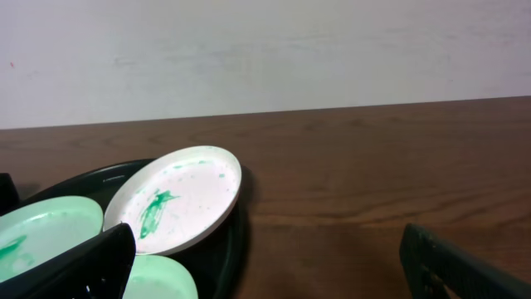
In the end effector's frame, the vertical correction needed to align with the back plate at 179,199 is 13.8 centimetres down.
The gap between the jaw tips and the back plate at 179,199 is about 28.4 centimetres.
